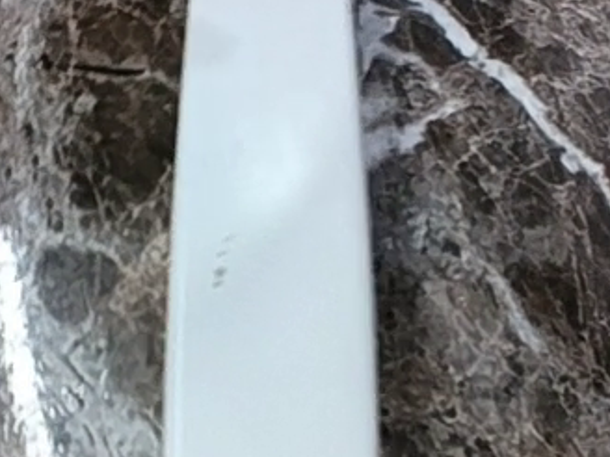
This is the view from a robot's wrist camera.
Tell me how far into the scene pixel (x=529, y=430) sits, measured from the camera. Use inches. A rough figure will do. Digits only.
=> 4
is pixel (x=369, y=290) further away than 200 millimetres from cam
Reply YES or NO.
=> NO
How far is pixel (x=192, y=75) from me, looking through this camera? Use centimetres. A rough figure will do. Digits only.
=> 10
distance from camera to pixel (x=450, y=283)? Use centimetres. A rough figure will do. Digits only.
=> 11
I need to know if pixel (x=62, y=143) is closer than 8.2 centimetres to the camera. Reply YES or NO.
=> NO
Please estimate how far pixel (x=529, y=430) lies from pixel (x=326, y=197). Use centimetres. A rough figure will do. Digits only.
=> 5
